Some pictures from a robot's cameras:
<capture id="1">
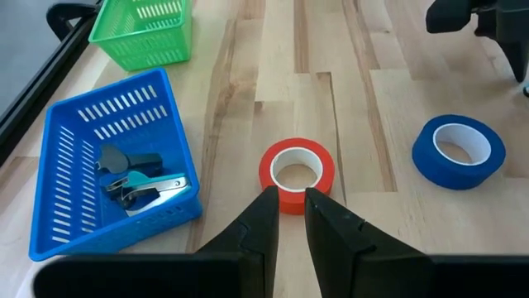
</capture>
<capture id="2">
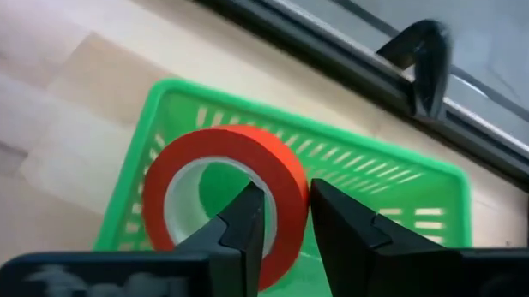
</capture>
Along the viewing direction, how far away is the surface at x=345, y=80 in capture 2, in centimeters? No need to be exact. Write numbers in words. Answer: Twenty centimetres
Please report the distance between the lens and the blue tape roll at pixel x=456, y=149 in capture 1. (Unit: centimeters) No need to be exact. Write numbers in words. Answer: Twenty-four centimetres
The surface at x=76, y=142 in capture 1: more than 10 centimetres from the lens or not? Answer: Yep
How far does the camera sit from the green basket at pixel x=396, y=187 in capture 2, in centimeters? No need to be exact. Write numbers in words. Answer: Sixteen centimetres
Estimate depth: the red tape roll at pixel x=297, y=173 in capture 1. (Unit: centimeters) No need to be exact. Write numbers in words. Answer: Twenty-four centimetres
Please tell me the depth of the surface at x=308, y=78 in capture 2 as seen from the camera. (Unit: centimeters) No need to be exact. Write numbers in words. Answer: Nineteen centimetres
